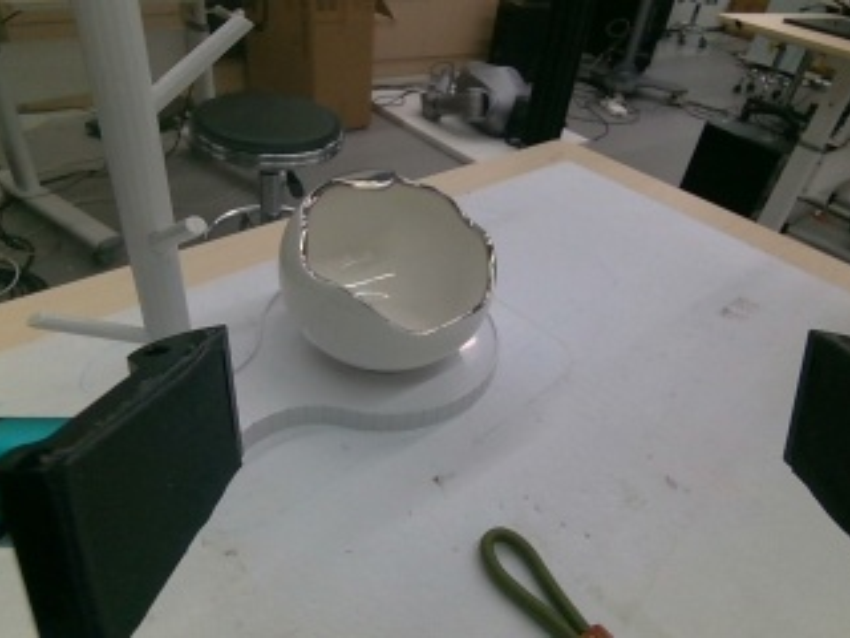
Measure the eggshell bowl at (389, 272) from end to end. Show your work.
Actual size ≈ 13.2 cm
Edge pixels: (280, 271), (495, 271)
Size in pixels = 495 - 280 = 215 px
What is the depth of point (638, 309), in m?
0.503
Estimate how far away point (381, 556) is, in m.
0.291
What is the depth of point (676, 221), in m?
0.662
